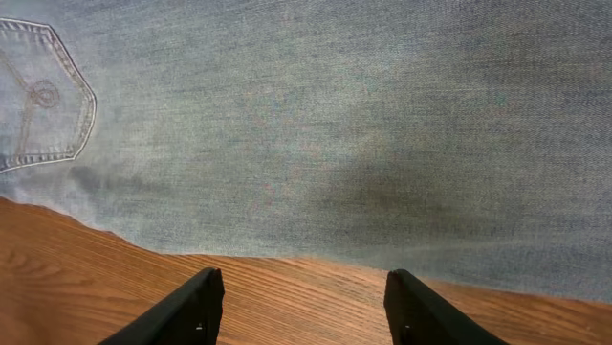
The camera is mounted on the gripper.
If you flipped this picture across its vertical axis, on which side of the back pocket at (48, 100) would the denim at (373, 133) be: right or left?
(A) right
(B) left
B
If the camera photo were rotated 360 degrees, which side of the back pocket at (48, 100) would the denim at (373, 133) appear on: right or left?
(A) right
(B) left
A
